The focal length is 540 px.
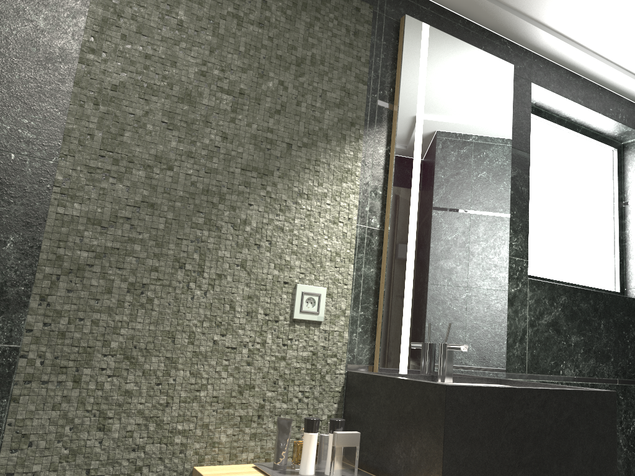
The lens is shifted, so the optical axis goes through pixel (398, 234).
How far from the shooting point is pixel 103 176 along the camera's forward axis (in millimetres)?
1720

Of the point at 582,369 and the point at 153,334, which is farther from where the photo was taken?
the point at 582,369

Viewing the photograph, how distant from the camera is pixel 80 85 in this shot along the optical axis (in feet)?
5.63

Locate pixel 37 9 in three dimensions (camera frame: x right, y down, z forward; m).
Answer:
(-1.12, -0.70, 1.68)

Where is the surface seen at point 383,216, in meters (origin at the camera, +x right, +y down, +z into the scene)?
(-0.06, -0.07, 2.28)

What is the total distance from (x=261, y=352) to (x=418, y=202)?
90 centimetres

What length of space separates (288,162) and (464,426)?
115cm

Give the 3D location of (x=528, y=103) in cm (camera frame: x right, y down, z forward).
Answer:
(69, -70, 290)

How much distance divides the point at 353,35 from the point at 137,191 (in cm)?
113

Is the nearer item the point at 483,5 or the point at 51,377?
the point at 51,377

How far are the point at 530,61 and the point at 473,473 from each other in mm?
2194

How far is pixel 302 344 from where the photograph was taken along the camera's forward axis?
200 cm

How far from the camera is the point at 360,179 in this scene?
2247 millimetres

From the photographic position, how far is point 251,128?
2.01 m

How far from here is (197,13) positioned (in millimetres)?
1960

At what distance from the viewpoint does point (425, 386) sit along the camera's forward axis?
65.3 inches

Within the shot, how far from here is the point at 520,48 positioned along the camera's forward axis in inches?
115

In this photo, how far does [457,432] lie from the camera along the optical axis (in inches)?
62.0

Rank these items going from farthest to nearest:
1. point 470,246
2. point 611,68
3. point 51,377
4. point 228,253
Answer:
point 611,68 → point 470,246 → point 228,253 → point 51,377

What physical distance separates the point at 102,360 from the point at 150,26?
1.12 meters

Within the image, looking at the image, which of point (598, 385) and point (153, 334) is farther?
point (598, 385)

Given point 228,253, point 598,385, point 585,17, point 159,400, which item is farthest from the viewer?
point 598,385

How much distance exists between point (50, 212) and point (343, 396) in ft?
3.82
